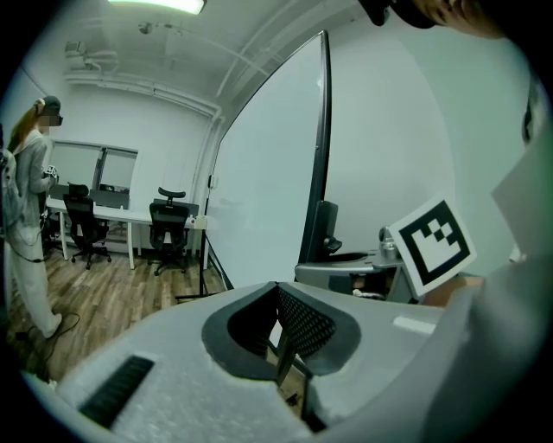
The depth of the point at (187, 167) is 2.06 m.
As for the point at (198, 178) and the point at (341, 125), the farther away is the point at (198, 178).
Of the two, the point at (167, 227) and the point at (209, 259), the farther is the point at (209, 259).
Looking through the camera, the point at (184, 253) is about 2.05 m away.
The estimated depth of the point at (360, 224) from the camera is 0.57 m.
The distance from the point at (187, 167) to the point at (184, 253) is 1.59 m.
